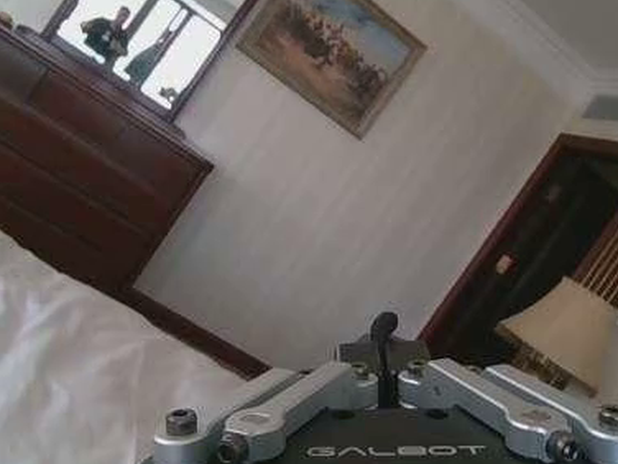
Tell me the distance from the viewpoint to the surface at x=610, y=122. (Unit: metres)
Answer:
About 3.269 m from the camera.
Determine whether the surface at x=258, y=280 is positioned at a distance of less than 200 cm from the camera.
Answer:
Nope.
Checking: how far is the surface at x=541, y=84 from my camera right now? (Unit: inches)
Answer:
I'd say 139.7 in.
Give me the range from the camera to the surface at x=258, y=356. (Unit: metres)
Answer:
Approximately 3.564 m.
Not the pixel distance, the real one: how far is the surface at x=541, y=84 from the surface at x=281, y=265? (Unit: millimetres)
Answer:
approx 1762 mm
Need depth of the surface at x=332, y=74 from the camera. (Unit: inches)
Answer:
Estimated at 129.6 in.
